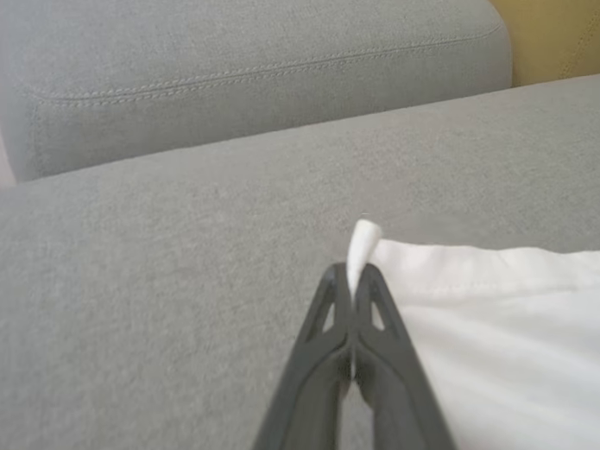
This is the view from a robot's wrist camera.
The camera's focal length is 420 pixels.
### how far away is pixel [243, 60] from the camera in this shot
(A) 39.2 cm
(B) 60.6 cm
A

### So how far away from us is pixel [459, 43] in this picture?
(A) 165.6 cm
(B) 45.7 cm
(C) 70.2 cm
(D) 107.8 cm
B

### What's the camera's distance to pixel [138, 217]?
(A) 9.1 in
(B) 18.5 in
A

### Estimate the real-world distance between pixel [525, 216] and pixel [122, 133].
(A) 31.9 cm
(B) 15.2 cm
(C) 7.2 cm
A

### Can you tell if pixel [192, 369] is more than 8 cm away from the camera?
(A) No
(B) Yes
B

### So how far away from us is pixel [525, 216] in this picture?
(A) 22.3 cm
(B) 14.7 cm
A

